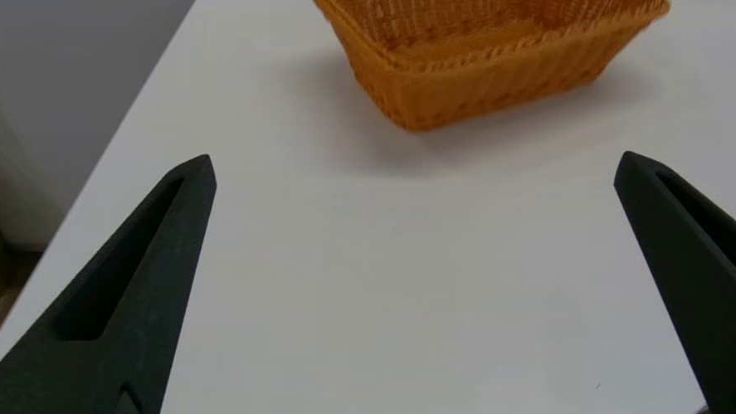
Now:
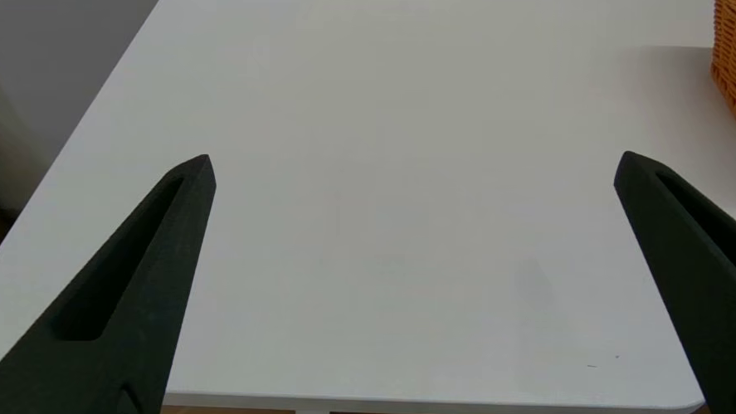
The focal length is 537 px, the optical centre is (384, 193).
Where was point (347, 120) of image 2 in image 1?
[344, 161]
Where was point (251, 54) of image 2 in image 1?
[253, 98]
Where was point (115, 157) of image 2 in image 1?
[127, 201]
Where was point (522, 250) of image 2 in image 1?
[510, 282]
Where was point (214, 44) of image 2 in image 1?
[218, 89]
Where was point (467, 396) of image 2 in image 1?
out of view
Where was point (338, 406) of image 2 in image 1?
out of view
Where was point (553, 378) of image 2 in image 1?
[541, 405]
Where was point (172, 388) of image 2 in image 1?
out of view
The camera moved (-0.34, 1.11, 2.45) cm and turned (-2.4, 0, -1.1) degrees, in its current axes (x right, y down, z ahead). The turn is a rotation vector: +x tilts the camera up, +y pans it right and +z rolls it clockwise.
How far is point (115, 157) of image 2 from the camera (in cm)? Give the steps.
Same point in image 1: (127, 201)
Lens distortion: small
With the camera's turn undone = (127, 201) rotated by (2.4, 0, 1.1) degrees = (127, 174)
Shift in y = 174 − 157 = 17 px
Pixels from centre = 174 − 193 = -19 px
Depth = (focal length × move down − pixels from centre × move ahead) ÷ shift = (537 × 1.11 − (-19) × 2.45) ÷ 17 = (596.07 − (-46.55)) ÷ 17 = 642.62 ÷ 17 = 37.8 cm
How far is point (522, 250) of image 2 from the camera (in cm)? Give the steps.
Same point in image 1: (510, 282)
Lens distortion: small
With the camera's turn undone = (510, 282) rotated by (2.4, 0, 1.1) degrees = (508, 261)
Shift in x = 508 − 522 = -14 px
Pixels from centre = 508 − 384 = 124 px
Depth = (focal length × move right − pixels from centre × move ahead) ÷ shift = (537 × (-0.34) − 124 × 2.45) ÷ (-14) = (-182.58 − 303.8) ÷ (-14) = -486.38 ÷ (-14) = 34.7 cm
